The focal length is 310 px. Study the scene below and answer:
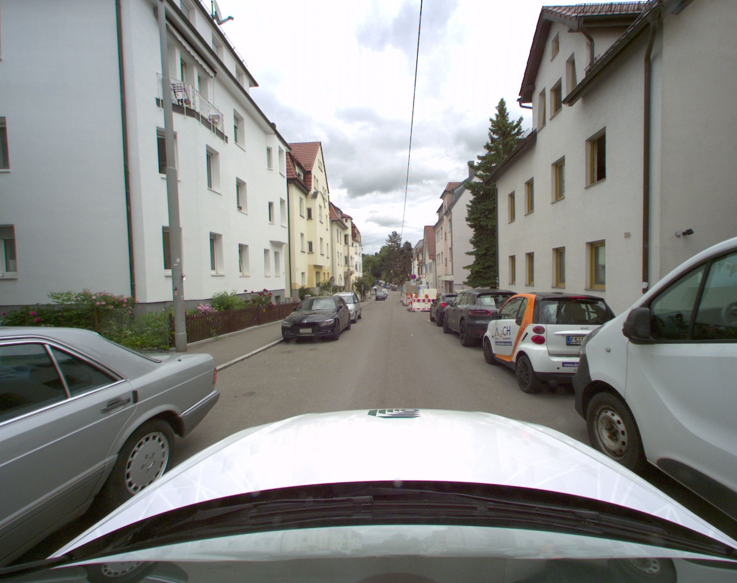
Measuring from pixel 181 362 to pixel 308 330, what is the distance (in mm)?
6824

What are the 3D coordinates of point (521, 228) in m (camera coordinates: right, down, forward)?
(6.67, -2.68, 13.11)

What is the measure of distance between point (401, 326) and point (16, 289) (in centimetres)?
1270

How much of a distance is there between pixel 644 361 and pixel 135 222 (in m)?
12.2

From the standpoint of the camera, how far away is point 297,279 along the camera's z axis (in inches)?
1068

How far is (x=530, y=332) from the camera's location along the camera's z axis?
473 cm

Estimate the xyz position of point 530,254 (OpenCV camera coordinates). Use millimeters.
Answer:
(6835, -1551, 12731)

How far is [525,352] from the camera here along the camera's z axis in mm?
4778

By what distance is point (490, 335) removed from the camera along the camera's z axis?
6.43 metres

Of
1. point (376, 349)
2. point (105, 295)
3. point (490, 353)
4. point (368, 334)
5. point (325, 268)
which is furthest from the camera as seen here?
point (325, 268)

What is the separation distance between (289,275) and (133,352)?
974 inches

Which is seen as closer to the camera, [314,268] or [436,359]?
[436,359]

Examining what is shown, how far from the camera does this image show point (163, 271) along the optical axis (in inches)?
422

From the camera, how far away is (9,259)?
1081cm

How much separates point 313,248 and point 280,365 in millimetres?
24139

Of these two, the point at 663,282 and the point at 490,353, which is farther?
the point at 490,353

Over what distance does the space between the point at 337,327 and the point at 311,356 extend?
2.63 meters

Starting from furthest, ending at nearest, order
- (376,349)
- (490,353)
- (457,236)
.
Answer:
1. (457,236)
2. (376,349)
3. (490,353)

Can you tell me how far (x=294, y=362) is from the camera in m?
7.30

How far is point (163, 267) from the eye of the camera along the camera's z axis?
10.7 metres

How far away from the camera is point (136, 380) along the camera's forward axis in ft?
8.10

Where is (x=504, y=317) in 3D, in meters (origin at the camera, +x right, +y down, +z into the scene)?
(2.72, 0.51, 6.07)
